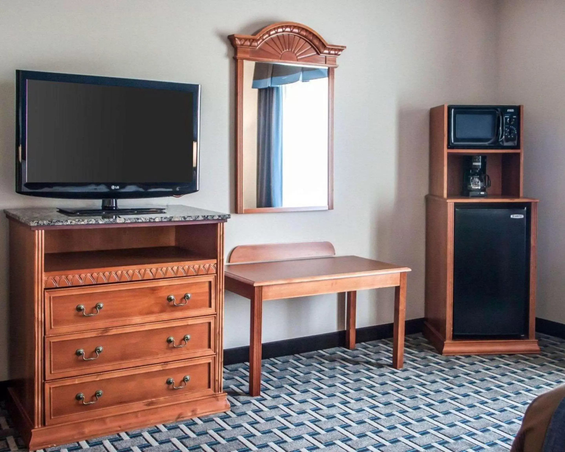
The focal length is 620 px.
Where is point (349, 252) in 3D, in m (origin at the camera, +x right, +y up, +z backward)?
(0.38, -0.15, -3.48)

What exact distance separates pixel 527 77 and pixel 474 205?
3.29 ft

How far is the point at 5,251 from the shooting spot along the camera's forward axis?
256 centimetres

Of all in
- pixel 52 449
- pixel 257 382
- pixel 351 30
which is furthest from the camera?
pixel 351 30

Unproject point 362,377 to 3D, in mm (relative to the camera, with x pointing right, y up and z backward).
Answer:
(385, -727, -2975)

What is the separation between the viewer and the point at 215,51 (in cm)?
296

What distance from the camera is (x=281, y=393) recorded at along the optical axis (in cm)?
275

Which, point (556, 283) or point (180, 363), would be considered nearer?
point (180, 363)

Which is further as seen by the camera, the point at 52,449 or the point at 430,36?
the point at 430,36

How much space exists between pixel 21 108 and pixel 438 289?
234cm

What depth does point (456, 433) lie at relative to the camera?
7.74 feet

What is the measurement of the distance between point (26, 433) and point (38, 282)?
556 millimetres

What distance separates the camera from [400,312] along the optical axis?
10.1ft

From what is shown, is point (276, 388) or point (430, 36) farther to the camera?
point (430, 36)

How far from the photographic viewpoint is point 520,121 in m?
3.43

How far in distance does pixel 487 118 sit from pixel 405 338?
52.5 inches

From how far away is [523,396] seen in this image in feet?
8.98

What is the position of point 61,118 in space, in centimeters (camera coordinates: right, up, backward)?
(-85, 41, -240)

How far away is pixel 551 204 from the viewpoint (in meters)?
3.67

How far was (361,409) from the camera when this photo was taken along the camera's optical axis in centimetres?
258

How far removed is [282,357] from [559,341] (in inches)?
64.0

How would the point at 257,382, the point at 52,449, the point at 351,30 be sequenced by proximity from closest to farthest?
the point at 52,449 < the point at 257,382 < the point at 351,30

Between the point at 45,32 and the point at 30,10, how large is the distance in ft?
0.31
